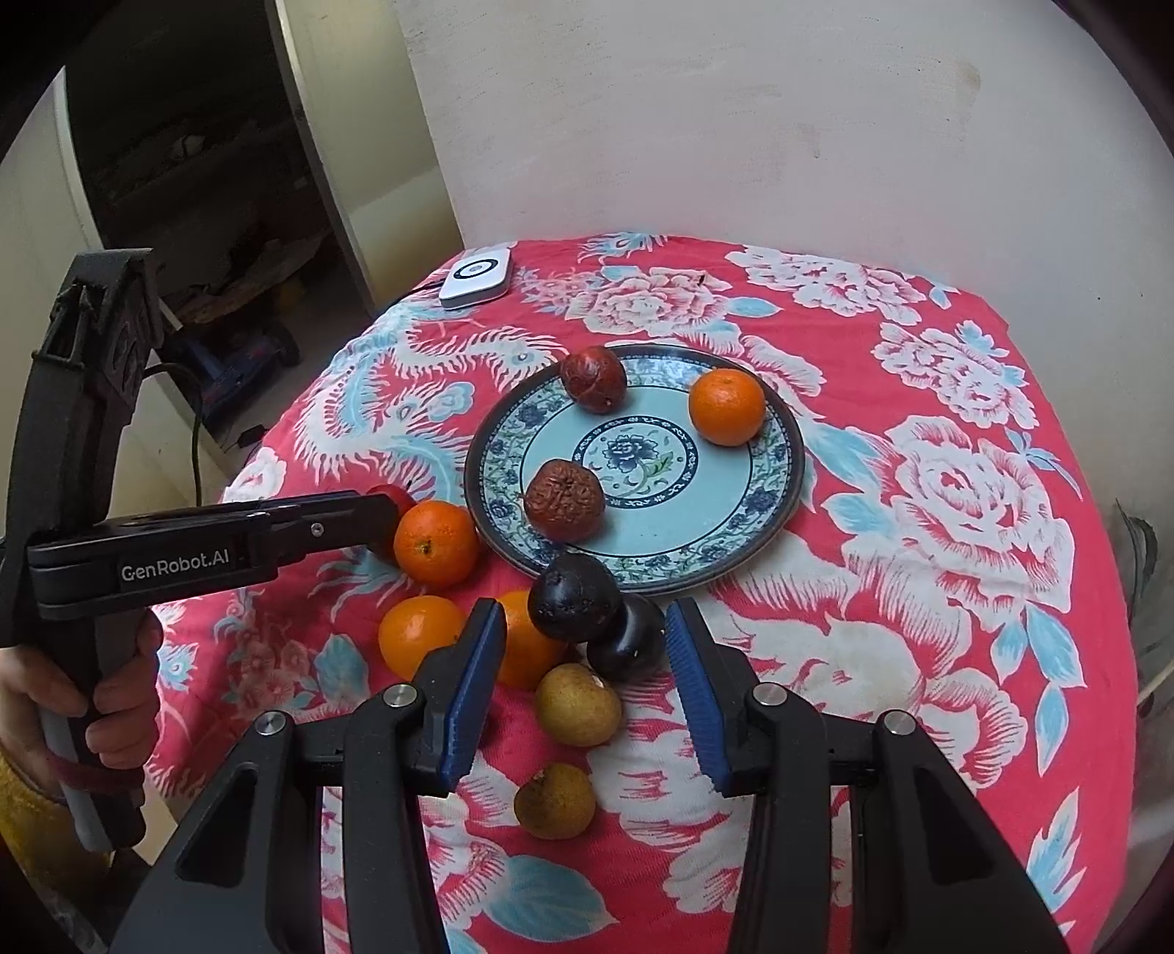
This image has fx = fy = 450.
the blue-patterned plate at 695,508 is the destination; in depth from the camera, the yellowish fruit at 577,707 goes farther
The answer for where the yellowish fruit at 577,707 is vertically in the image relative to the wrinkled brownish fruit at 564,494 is down.
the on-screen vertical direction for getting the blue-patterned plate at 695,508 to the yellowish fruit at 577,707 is down
